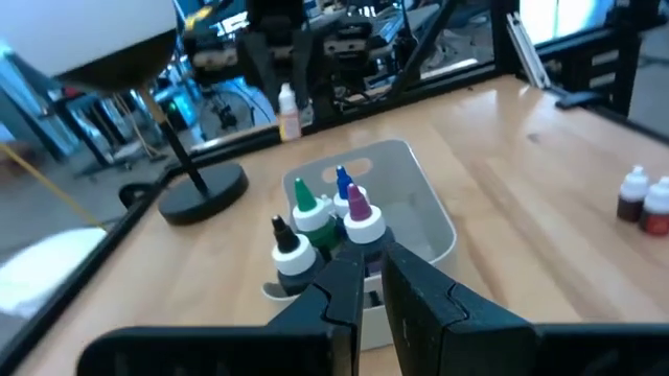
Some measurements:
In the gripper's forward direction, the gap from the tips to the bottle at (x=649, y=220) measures 15cm.
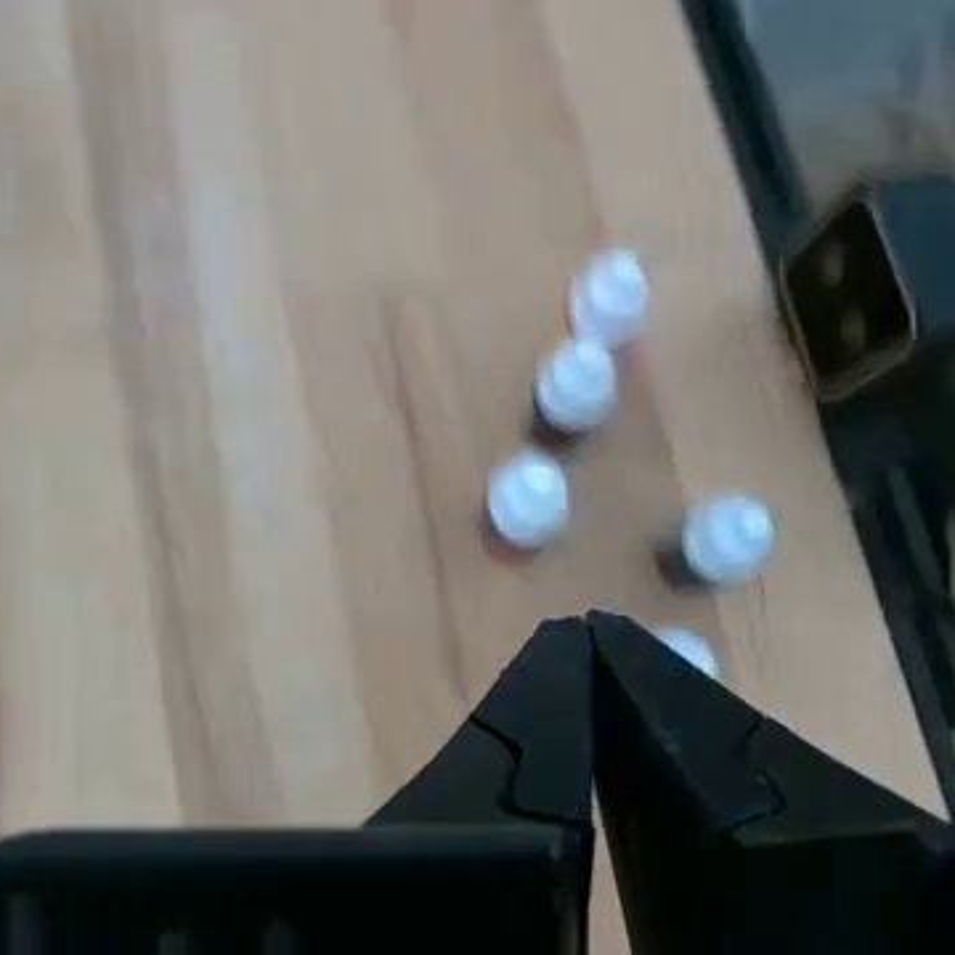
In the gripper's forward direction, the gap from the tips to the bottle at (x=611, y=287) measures 11cm.
